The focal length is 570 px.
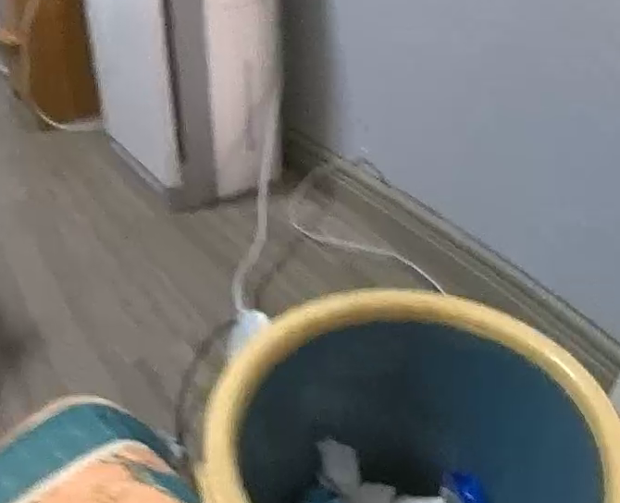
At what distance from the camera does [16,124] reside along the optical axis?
148.4cm

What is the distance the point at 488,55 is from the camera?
27.16 inches

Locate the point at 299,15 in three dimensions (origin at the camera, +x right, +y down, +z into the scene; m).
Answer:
(-0.016, -0.435, 0.978)

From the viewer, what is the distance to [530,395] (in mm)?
380

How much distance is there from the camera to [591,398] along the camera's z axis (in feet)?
1.094

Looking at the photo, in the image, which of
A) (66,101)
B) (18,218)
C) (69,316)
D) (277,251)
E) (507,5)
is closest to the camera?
(507,5)

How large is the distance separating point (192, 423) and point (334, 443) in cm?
24.4

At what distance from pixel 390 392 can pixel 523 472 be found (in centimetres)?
12.4

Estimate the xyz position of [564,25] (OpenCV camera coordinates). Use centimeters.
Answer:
(28.9, -27.5, 58.0)

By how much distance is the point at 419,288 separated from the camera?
842mm

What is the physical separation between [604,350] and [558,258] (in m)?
0.134

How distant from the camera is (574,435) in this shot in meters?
0.339

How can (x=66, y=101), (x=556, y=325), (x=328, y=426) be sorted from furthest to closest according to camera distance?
1. (x=66, y=101)
2. (x=556, y=325)
3. (x=328, y=426)

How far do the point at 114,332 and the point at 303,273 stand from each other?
0.968 feet

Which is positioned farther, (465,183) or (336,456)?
(465,183)

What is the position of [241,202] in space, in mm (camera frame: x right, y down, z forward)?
(-125, -91, 1048)

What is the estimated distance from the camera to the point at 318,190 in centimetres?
107.5

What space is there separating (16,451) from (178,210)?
2.445ft

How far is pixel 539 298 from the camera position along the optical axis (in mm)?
735

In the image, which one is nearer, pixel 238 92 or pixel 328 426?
pixel 328 426

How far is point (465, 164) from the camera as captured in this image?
792 mm

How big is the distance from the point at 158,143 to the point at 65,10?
0.633m

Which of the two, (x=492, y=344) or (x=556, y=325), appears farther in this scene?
(x=556, y=325)
